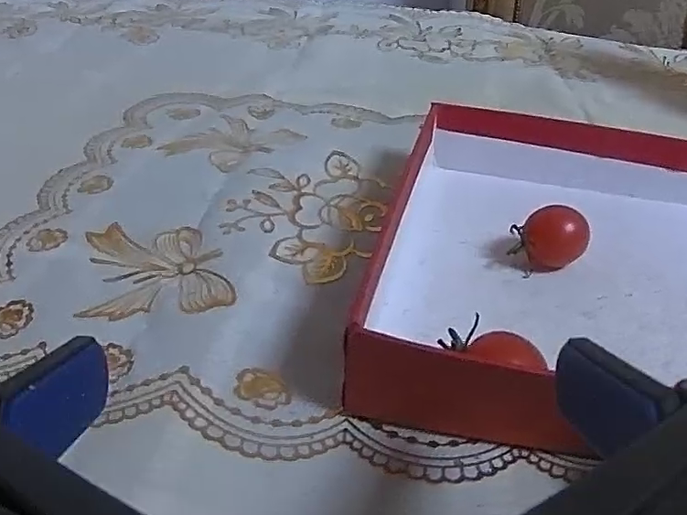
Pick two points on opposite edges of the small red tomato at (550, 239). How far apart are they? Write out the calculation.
Actual size ≈ 2.5 cm
Edge pixels: (532, 212), (567, 265)
Size in the image = sqrt((567 - 532)^2 + (265 - 212)^2) = 64 px
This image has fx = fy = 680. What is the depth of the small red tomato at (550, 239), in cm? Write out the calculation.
Distance from the camera = focal length * actual size / size in the image = 680 * 2.5 / 64 = 26.6 cm
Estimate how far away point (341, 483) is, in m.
0.17
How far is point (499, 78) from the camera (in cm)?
49.0
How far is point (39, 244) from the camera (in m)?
0.26
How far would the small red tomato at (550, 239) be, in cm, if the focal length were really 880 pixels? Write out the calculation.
Distance from the camera = focal length * actual size / size in the image = 880 * 2.5 / 64 = 34.4 cm
